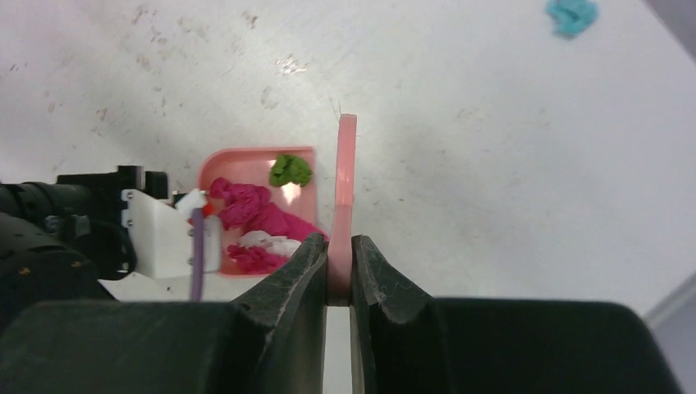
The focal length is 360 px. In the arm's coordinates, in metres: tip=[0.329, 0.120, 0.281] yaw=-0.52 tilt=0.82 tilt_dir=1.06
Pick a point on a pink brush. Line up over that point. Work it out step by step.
Pink brush: pixel (345, 180)
Where the gripper would land: (338, 239)
Gap right in the picture ≈ 0.004 m
Gap up in the picture ≈ 0.024 m
Picture right, in the arm's axes = (cos(yaw), sin(yaw)) = (cos(-0.52), sin(-0.52)) = (0.868, -0.497)
Picture up, in the arm's axes = (-sin(yaw), cos(yaw)) = (0.497, 0.868)
Move = gap right × picture right + gap up × picture up = 0.004 × (0.868, -0.497) + 0.024 × (0.497, 0.868) = (0.015, 0.019) m
Target = tip + move = (0.329, 0.120) + (0.015, 0.019) = (0.344, 0.139) m
Distance to move = √(0.015² + 0.019²) = 0.024 m
Lined up already (within 0.02 m)? 0.024 ≥ 0.02, so no
